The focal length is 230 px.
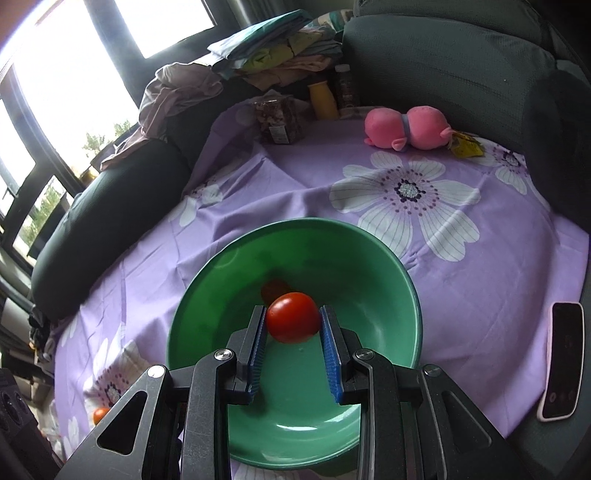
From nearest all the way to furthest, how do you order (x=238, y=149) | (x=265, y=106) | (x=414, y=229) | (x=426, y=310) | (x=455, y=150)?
(x=426, y=310)
(x=414, y=229)
(x=455, y=150)
(x=265, y=106)
(x=238, y=149)

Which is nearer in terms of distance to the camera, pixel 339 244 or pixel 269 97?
pixel 339 244

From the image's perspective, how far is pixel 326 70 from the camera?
1.530 ft

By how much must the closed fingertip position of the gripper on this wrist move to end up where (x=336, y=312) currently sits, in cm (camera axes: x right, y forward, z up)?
(4.1, 8.9, -2.2)

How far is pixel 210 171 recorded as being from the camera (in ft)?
1.709

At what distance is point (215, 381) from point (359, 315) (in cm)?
16.7

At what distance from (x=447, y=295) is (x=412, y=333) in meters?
0.113

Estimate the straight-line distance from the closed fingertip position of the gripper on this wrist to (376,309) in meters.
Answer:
0.096

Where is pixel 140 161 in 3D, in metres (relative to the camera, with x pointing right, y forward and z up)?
(-0.404, 0.463, 0.240)

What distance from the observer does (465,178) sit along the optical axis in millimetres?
290

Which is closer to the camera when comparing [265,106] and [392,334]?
[392,334]

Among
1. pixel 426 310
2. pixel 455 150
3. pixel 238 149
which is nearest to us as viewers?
pixel 426 310

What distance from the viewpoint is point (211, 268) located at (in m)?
0.219

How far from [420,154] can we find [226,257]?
386mm

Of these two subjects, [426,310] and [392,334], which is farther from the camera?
[426,310]

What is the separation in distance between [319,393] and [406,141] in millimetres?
419

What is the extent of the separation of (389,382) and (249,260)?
19.6 cm

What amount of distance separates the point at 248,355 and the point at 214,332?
0.167 metres

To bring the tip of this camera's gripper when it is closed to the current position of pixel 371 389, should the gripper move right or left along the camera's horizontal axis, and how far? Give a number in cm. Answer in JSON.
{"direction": "right", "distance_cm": 2.3}

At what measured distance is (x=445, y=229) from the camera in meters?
0.244

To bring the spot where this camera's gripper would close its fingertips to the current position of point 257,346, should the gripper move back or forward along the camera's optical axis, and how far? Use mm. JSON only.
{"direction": "back", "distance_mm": 43}

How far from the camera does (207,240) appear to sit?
36.0 cm

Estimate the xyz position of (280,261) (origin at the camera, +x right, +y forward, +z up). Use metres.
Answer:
(-0.015, 0.247, -0.009)

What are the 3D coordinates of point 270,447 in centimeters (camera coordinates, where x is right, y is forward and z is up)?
(-1.9, 13.1, -15.3)

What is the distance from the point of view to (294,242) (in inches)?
9.01

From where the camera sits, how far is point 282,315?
108 mm

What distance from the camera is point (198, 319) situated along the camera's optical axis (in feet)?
0.683
